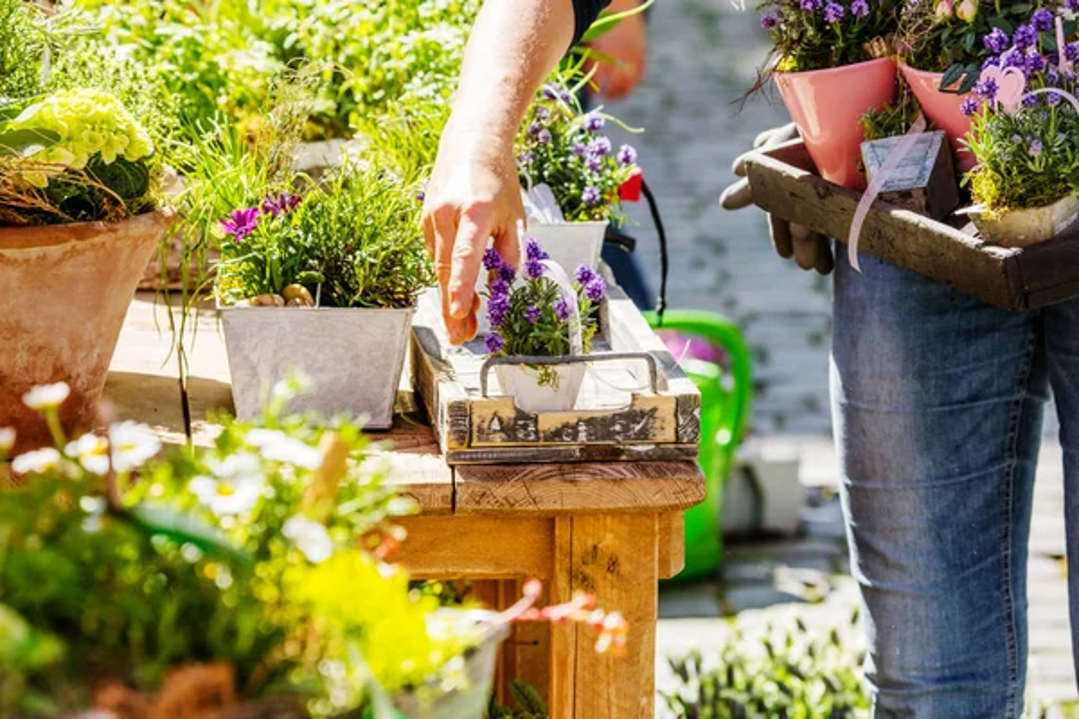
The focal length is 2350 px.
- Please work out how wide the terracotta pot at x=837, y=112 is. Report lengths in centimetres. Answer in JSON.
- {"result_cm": 10}
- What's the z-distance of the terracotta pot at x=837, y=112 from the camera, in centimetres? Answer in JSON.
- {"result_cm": 200}
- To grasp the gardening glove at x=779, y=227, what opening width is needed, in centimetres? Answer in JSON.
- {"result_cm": 10}
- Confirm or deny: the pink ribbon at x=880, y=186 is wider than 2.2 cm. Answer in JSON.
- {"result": false}
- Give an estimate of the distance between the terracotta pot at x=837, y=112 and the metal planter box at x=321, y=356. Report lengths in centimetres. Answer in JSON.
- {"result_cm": 49}
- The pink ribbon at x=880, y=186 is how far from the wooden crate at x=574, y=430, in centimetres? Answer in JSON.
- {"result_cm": 35}
